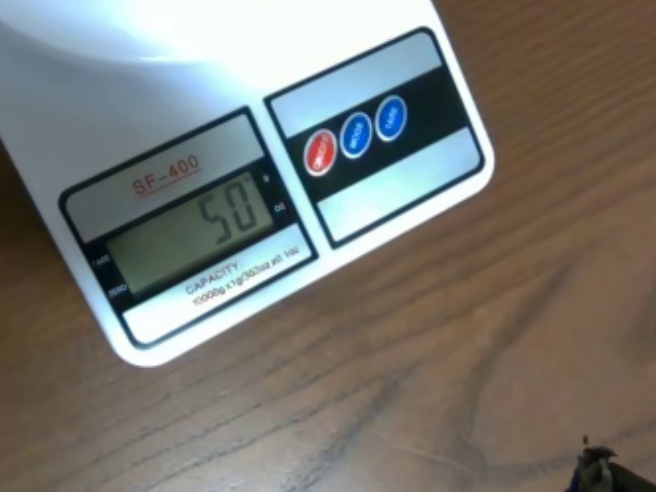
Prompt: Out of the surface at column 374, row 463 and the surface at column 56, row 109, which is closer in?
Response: The surface at column 56, row 109.

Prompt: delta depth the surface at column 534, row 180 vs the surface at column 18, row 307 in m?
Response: 0.063 m.

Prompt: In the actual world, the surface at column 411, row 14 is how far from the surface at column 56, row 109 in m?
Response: 0.125 m.

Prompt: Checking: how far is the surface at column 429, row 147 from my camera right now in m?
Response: 0.232 m.

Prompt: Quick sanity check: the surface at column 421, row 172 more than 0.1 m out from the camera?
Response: Yes.

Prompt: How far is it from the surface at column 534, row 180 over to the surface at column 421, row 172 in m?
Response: 0.059 m.

